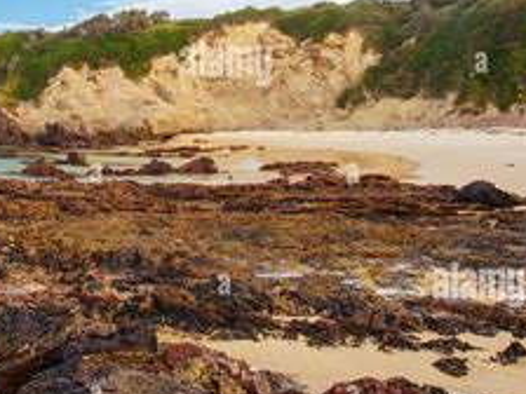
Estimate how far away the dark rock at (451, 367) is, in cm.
616.6
